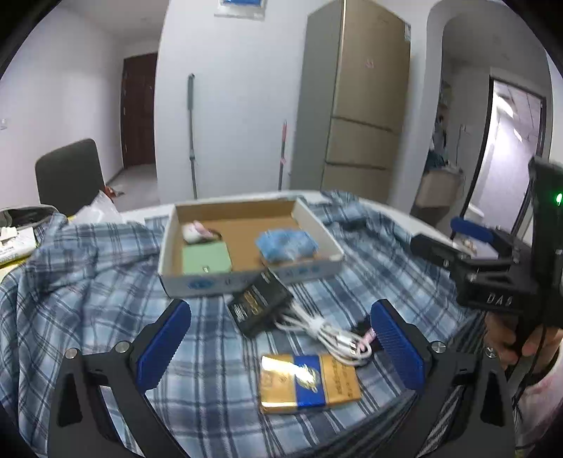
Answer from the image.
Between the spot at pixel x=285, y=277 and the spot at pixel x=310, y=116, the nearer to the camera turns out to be the spot at pixel x=285, y=277.
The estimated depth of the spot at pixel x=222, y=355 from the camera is 19 cm.
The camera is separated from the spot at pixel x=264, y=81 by 113 cm.
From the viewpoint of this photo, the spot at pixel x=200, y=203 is 37 cm away.
